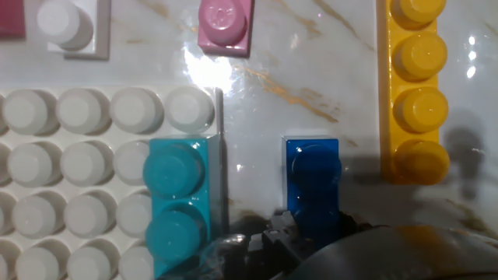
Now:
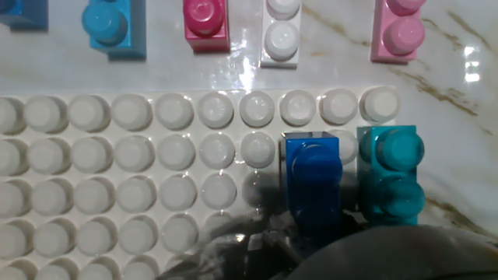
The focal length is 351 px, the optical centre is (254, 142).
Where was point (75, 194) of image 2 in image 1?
out of view
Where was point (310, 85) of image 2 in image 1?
[126, 81]
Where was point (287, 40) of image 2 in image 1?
[60, 22]
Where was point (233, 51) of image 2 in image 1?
[28, 38]
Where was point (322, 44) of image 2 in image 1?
[141, 30]
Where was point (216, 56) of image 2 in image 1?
[8, 43]
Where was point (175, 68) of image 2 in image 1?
out of view
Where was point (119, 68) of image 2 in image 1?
out of view
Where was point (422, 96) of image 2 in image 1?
[269, 97]
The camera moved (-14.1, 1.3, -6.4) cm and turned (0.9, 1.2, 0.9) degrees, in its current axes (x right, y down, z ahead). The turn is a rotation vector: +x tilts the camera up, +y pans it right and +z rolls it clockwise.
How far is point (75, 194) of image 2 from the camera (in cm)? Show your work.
Match in image 1: out of view, so can't triangulate
Depth ≈ 26.9 cm
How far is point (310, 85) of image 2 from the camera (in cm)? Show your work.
Match in image 1: (126, 81)
Lens distortion: small
With the camera's turn undone = (126, 81) rotated by (-0.9, -1.2, -0.9) degrees = (117, 88)
Shift in x = 117 − 310 = -193 px
Pixels from centre = 117 − 254 = -137 px
Depth = (focal length × move right − pixels from centre × move ahead) / shift = (351 × (-14.1) − (-137) × (-6.4)) / (-193) = (-4949.1 − 876.8) / (-193) = -5825.9 / (-193) = 30.2 cm
